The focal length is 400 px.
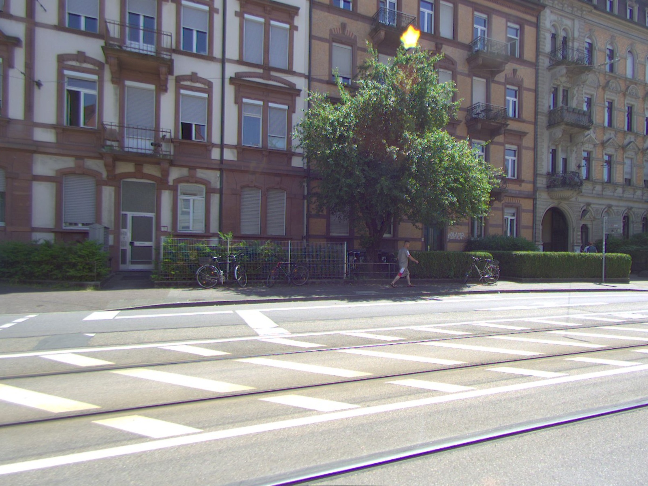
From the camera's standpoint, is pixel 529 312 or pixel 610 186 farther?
pixel 610 186

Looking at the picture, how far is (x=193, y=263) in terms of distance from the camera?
13174mm

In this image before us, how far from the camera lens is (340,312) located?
29.3 ft

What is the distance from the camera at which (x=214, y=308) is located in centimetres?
940

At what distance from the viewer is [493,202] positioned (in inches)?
917

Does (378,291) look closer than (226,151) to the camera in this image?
Yes

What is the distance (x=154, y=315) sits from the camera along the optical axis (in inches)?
339

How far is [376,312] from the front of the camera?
29.2 feet

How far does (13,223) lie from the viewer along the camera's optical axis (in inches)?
590

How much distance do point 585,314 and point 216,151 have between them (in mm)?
14854

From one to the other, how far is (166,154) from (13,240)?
6.08 m

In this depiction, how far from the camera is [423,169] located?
13431 millimetres

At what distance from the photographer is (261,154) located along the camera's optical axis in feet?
59.7

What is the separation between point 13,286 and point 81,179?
5256mm

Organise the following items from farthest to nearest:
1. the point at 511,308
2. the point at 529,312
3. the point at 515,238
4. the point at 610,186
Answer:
the point at 610,186
the point at 515,238
the point at 511,308
the point at 529,312

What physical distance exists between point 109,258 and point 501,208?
823 inches

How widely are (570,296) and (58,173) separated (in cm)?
1859

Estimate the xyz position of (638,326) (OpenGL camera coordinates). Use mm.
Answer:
(6181, -1580, -7527)

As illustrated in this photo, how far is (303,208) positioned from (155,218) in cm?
640

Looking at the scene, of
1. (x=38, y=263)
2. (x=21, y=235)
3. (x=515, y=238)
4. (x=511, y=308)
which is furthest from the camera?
(x=515, y=238)

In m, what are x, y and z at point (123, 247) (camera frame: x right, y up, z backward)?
(-8.09, -0.18, -16.60)

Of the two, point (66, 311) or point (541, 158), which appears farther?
point (541, 158)

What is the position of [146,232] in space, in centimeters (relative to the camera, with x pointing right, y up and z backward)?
(-731, 42, -1690)
